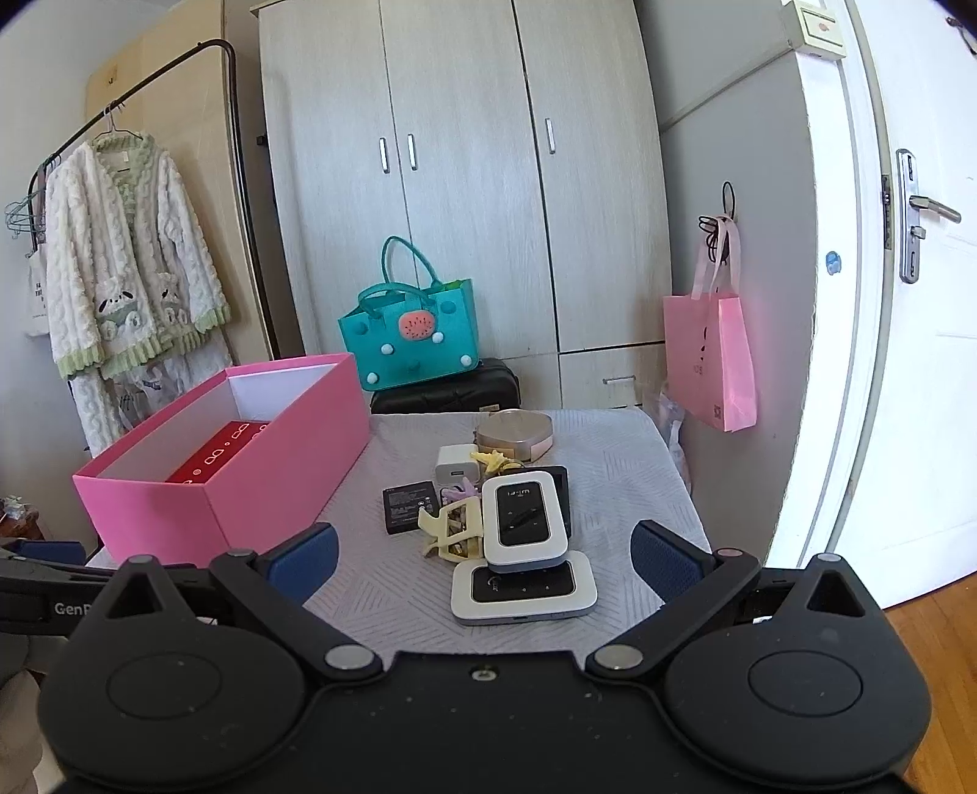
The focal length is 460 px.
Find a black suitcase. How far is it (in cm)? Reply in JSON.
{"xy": [490, 387], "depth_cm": 107.1}
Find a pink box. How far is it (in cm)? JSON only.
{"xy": [276, 486], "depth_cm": 33.9}
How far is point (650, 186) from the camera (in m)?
1.065
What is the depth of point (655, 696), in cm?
4.9
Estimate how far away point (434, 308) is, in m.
1.013
